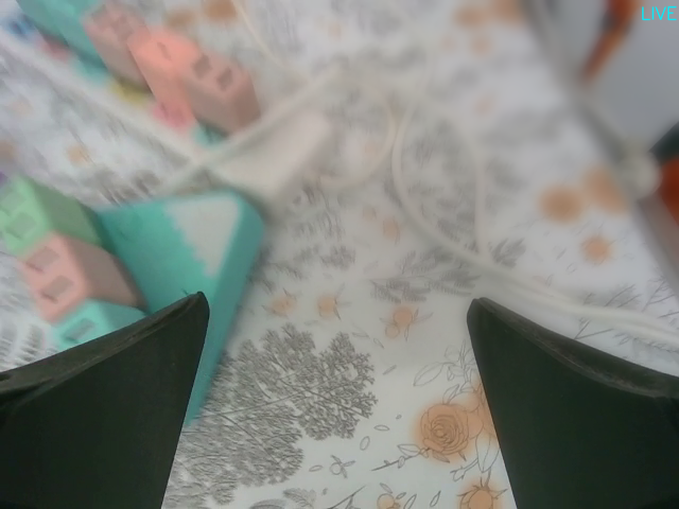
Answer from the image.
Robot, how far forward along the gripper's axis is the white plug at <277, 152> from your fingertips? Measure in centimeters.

14 cm

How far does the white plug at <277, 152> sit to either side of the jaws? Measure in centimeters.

left by 4 cm

